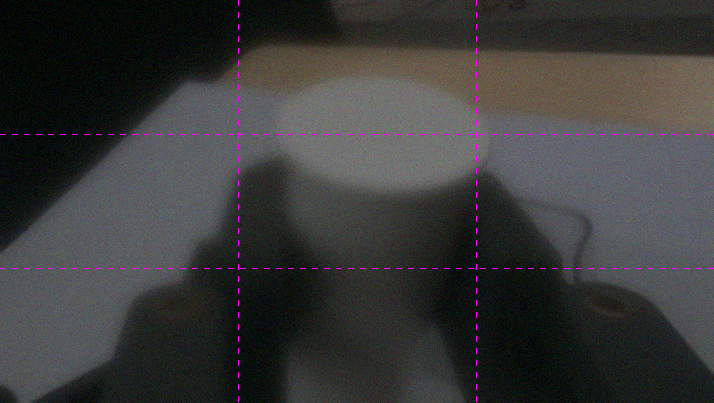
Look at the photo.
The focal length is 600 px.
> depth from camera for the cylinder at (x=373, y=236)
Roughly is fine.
Around 0.08 meters.
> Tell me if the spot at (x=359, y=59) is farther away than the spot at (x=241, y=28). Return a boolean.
false
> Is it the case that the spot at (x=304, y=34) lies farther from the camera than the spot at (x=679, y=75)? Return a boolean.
true
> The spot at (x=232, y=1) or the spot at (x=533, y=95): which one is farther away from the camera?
The spot at (x=232, y=1) is the more distant one.
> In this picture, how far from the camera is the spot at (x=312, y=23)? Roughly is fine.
1.44 meters, roughly.
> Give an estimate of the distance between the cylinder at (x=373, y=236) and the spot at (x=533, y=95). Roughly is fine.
That's roughly 0.39 meters.
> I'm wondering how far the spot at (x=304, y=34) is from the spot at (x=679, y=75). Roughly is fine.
1.13 meters or so.
